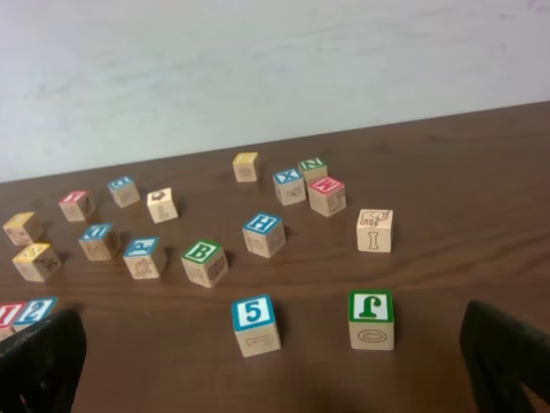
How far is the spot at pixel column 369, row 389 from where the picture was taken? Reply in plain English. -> From where the picture was taken, the spot at pixel column 369, row 389 is about 9.7in away.
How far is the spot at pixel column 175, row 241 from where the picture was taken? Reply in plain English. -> From where the picture was taken, the spot at pixel column 175, row 241 is about 16.7in away.
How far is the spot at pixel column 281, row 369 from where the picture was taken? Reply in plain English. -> From where the picture was taken, the spot at pixel column 281, row 369 is about 10.5in away.
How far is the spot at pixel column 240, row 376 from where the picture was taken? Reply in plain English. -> From where the picture was taken, the spot at pixel column 240, row 376 is about 10.6in away.
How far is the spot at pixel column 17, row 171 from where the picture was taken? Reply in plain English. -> From where the picture was taken, the spot at pixel column 17, row 171 is about 26.2in away.
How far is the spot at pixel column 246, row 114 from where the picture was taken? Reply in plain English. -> From where the picture was taken, the spot at pixel column 246, row 114 is about 23.5in away.
